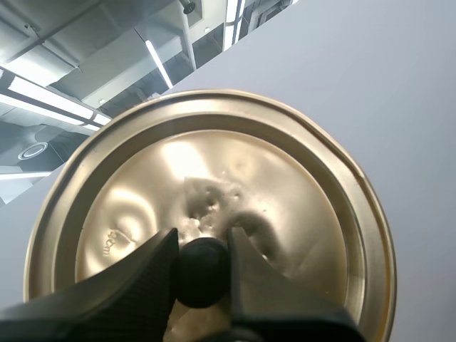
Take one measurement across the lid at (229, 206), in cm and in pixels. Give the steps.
Real span ≈ 17.9 cm
Endpoints: (54, 185), (387, 226)
Span in the image = √((387 - 54)² + (226 - 185)²) = 336 px
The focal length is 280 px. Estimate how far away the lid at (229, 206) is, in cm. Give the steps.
Distance from the camera = focal length × real span / span in the image = 280 × 17.9 / 336 = 14.9 cm
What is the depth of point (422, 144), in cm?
35.7
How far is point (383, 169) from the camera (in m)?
0.352
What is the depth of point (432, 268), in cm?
31.4
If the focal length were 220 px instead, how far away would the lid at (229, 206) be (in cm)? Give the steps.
Distance from the camera = focal length × real span / span in the image = 220 × 17.9 / 336 = 11.7 cm
